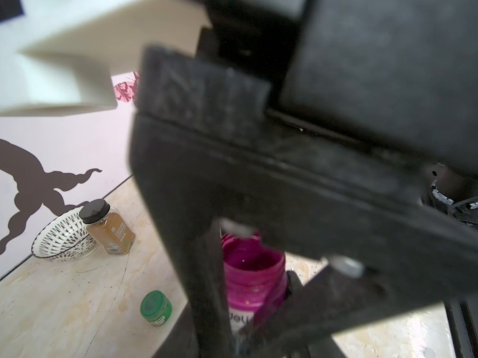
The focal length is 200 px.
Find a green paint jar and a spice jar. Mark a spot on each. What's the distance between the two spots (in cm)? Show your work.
Green paint jar: at (156, 305), depth: about 27.9 cm
Spice jar: at (108, 229), depth: about 35.0 cm
Offset across the image: about 14.0 cm
Depth offset = 35.0 - 27.9 = 7.1 cm
Total distance = sqrt(offset across the image^2 + depth offset^2) = sqrt(14.0^2 + 7.1^2) = 15.7 cm
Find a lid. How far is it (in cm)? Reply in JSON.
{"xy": [94, 210], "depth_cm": 34.0}
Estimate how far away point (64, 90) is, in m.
0.05
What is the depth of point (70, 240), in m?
0.41
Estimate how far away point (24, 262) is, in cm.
41.0
